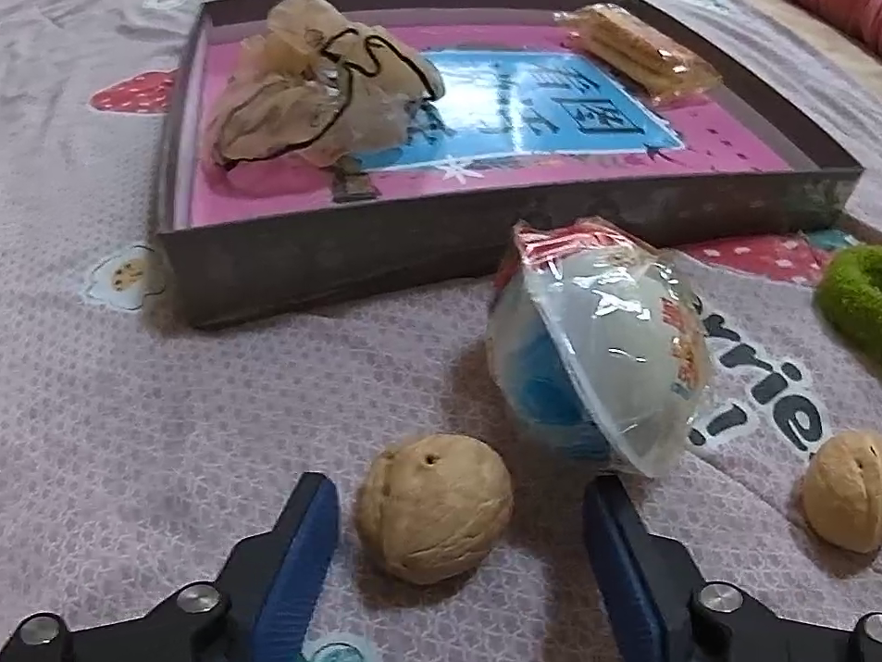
> Using screen coordinates where y increases downward, is the dy needed to move a cursor from the wrapped ball to the walnut negative or positive?
A) positive B) negative
A)
> If a scanner swept across the photo starting from its left edge, which would it reach first, the walnut or the wrapped ball?
A) the wrapped ball B) the walnut
B)
> Does hugging the left side of the frame give more or less clearance from the wrapped ball than hugging the right side?
A) less B) more
B)
